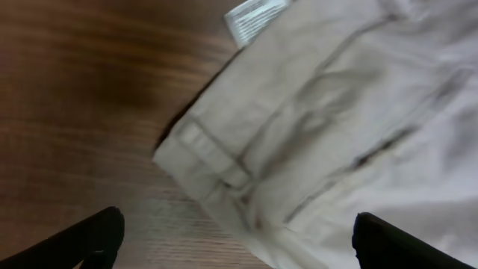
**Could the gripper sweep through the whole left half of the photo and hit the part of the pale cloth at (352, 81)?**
no

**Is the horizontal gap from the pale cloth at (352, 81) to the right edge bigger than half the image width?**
no

